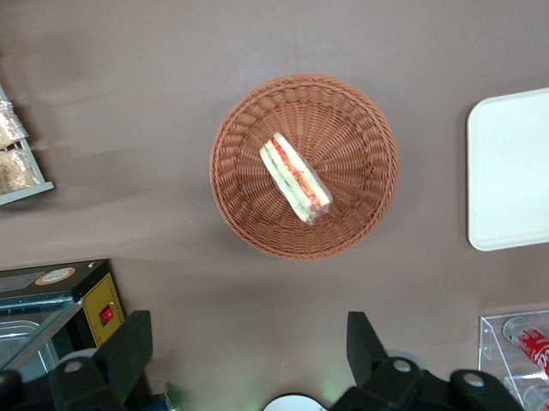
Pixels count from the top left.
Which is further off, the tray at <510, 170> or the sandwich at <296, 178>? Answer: That would be the tray.
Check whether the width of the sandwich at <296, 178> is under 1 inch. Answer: No
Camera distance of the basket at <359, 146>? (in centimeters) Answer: Looks like 54.5 centimeters.
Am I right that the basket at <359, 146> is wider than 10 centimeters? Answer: Yes
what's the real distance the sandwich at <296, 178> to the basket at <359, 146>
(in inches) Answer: My estimate is 5.4 inches.
